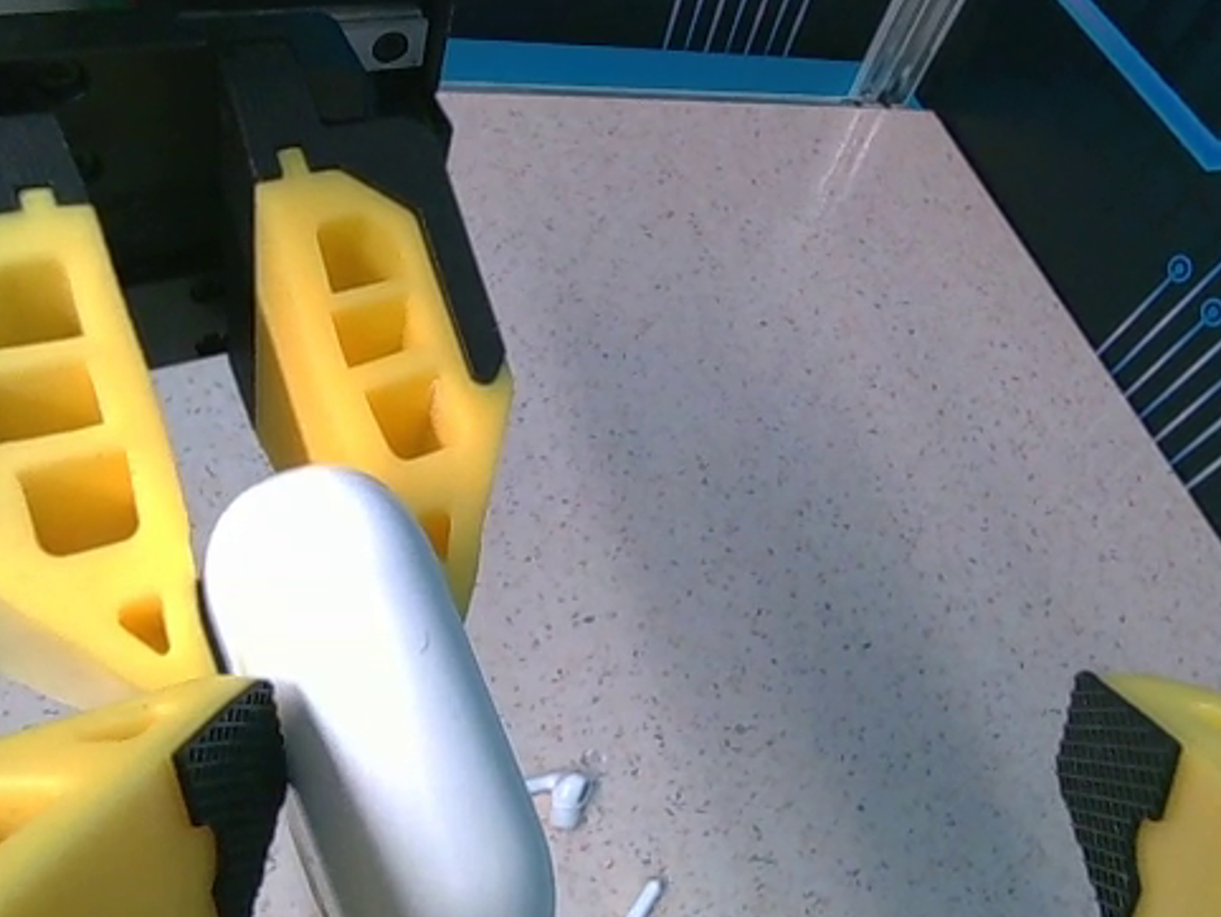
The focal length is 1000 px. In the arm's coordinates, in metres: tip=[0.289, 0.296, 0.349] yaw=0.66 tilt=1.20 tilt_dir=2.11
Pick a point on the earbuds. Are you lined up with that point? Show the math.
Earbuds: at (558, 786)
Where the gripper would land, going straight down: below the picture
Error right in the picture ≈ 0.049 m
Error up in the picture ≈ 0.100 m
Picture right, in the arm's axes = (cos(yaw), sin(yaw)) = (cos(0.66), sin(0.66)) = (0.790, 0.613)
Picture up, in the arm's axes = (-sin(yaw), cos(yaw)) = (-0.613, 0.790)
Move = error right × picture right + error up × picture up = 0.049 × (0.790, 0.613) + 0.100 × (-0.613, 0.790) = (-0.023, 0.109) m
Goal = tip + move = (0.289, 0.296) + (-0.023, 0.109) = (0.266, 0.405) m
Length of the move = √((-0.023)² + 0.109²) = 0.111 m
Lined up (within 0.02 m)? 0.111 ≥ 0.02, so no
